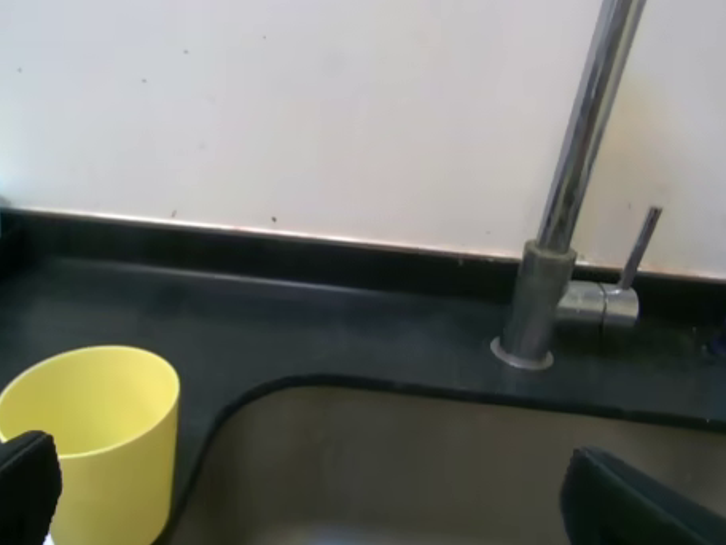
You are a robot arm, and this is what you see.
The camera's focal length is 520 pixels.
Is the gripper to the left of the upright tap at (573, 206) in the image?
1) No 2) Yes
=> 2
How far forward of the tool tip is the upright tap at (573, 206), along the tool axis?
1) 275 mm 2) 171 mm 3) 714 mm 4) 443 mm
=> 1
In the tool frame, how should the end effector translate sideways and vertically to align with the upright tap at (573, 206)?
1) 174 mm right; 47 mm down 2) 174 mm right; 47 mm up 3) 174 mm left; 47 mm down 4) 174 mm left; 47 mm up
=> 1
